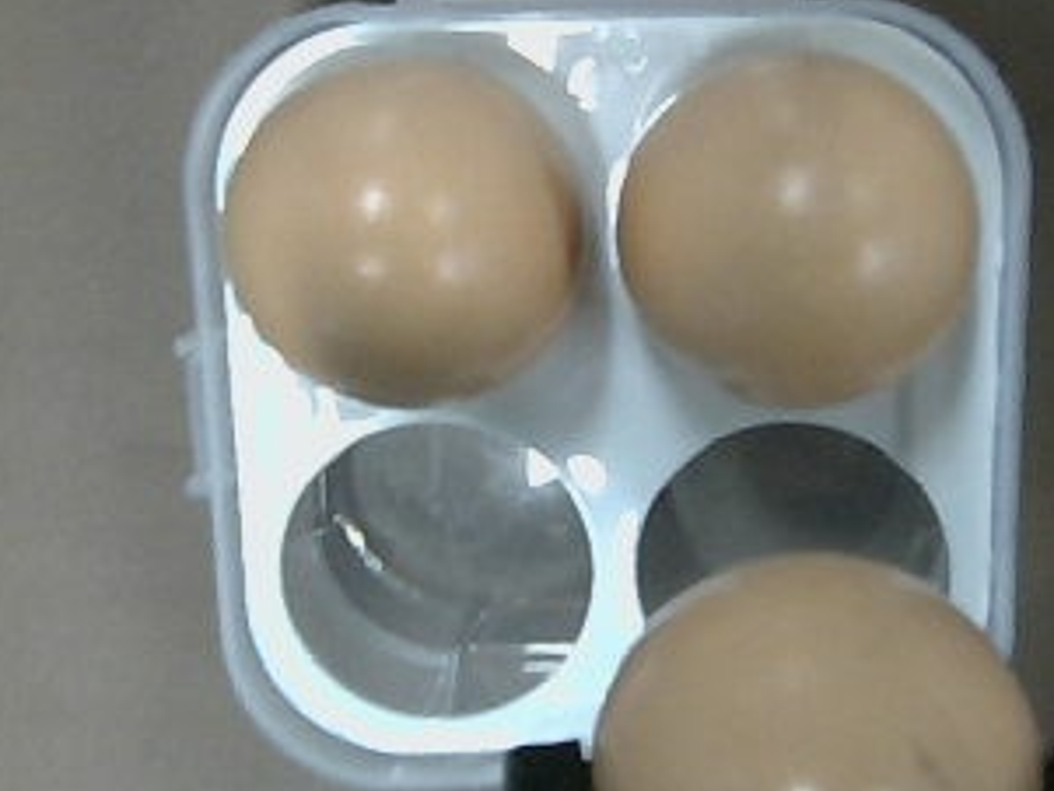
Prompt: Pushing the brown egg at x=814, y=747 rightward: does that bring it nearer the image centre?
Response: no

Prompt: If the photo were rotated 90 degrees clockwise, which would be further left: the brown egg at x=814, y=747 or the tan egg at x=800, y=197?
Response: the brown egg

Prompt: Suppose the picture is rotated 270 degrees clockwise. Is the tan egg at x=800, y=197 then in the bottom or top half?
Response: top

